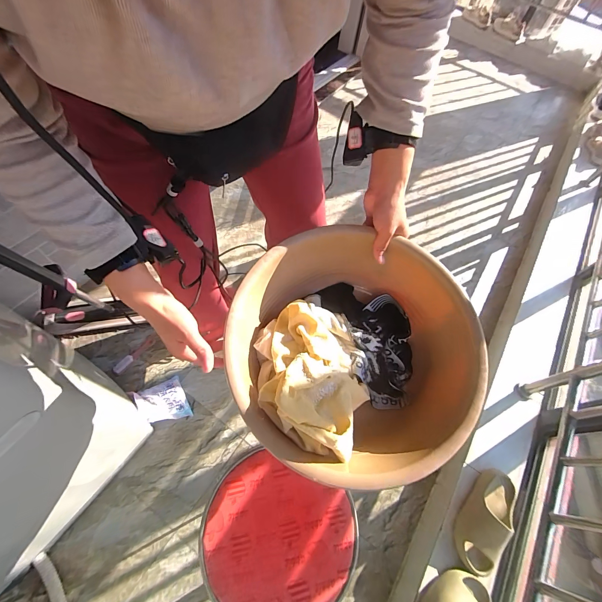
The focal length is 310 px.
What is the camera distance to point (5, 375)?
0.416m

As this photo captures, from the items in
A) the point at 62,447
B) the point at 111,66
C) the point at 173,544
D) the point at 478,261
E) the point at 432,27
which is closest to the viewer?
the point at 111,66

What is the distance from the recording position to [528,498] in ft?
2.862

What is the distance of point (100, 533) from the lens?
84.2 cm

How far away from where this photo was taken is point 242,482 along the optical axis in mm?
586

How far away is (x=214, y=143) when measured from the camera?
0.455 meters

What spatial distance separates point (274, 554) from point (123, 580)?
0.571 meters

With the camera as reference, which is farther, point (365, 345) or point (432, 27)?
point (365, 345)

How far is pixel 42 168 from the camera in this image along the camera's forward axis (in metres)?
0.304

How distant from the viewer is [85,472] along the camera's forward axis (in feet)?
2.373

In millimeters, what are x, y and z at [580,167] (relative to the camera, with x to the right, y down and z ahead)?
(1546, -737, 1686)

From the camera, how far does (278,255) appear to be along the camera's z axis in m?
0.468

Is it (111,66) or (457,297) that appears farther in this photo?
(457,297)

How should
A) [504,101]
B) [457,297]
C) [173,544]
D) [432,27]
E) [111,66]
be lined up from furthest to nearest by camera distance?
[504,101], [173,544], [457,297], [432,27], [111,66]

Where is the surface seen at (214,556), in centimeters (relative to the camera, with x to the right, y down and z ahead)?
(-15.0, 44.3, 52.9)

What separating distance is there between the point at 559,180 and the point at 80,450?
2.415 meters

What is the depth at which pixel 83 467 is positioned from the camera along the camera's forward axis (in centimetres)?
70.9

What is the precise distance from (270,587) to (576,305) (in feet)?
4.606

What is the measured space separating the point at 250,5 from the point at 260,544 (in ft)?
2.323

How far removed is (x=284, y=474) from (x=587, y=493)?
37.50 inches

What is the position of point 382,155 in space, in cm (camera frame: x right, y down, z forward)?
(12.0, -21.3, 44.5)

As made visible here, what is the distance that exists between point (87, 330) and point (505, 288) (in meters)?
1.740

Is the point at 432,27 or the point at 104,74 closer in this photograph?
the point at 104,74
